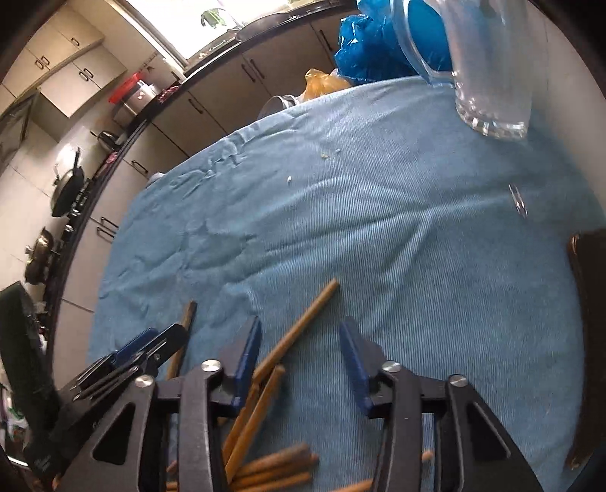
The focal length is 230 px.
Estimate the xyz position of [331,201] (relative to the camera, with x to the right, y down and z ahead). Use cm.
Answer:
(2.4, -4.4, 16.6)

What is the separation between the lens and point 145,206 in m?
0.35

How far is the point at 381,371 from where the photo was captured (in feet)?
0.24

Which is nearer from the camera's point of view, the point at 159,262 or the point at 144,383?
the point at 144,383

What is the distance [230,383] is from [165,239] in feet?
0.80

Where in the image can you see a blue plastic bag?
(364, 49)

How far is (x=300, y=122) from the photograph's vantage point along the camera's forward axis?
0.764 ft

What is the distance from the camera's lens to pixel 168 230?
261mm

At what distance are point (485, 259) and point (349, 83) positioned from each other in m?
0.58

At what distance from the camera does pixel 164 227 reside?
0.883 feet

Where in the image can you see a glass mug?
(489,76)

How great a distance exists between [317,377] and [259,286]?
0.07 m

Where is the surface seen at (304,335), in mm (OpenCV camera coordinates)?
(3, 44, 134)

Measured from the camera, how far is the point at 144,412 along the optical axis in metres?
0.05

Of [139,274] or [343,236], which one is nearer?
[343,236]

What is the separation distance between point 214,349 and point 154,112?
1511mm

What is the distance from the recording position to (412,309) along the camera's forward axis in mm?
113

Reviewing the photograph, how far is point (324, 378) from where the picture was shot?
0.12m

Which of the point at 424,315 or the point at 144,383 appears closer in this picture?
the point at 144,383
